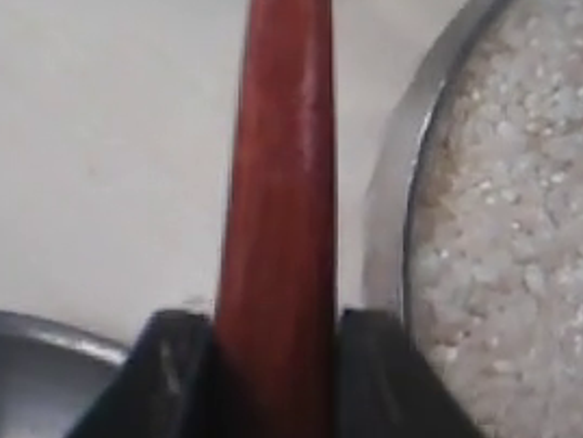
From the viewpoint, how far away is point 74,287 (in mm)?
227

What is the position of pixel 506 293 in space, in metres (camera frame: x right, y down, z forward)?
(0.038, 0.013, 0.192)

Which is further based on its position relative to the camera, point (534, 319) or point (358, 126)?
point (358, 126)

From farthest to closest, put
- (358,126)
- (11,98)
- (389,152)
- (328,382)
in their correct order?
(358,126) > (11,98) > (389,152) > (328,382)

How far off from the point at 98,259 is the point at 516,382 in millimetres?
90

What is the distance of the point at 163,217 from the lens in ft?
0.756

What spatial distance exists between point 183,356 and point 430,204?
3.46 inches

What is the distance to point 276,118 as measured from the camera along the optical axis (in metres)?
0.107

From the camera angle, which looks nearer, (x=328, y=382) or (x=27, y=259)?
(x=328, y=382)

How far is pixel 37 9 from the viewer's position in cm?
21.9

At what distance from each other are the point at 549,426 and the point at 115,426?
0.404 ft

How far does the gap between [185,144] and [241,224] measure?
12.5cm

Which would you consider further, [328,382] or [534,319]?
[534,319]

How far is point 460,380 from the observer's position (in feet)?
0.625

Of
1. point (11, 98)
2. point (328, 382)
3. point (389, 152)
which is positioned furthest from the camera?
point (11, 98)

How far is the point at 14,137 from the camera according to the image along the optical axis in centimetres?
22.0

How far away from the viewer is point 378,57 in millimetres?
241

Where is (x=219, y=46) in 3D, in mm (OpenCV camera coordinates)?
(-16, -38, 230)

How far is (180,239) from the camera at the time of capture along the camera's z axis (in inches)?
9.13

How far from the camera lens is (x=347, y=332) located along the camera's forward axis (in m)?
0.111

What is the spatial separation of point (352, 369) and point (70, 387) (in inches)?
5.06

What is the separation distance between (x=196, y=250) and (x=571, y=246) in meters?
0.080

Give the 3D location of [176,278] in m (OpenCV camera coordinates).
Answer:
(-0.025, 0.013, 0.232)
